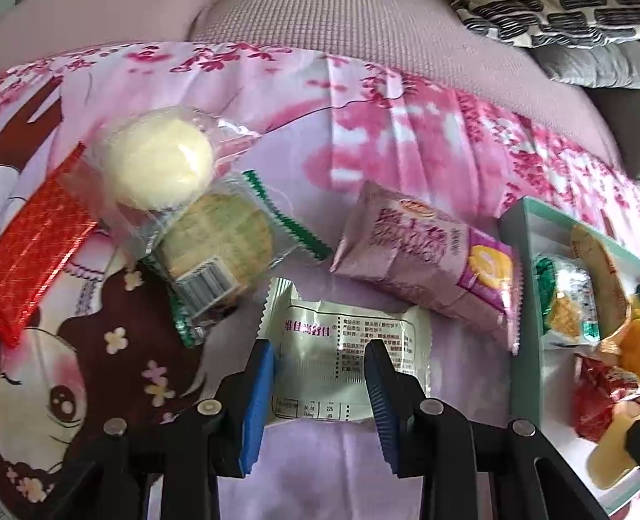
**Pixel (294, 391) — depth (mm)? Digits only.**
115

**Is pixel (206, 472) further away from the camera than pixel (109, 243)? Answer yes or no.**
No.

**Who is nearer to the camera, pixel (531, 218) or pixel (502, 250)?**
pixel (502, 250)

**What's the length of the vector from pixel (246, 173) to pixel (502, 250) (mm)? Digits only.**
141

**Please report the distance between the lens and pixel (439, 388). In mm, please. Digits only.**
144

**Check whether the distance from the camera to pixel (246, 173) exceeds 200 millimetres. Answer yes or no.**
No.

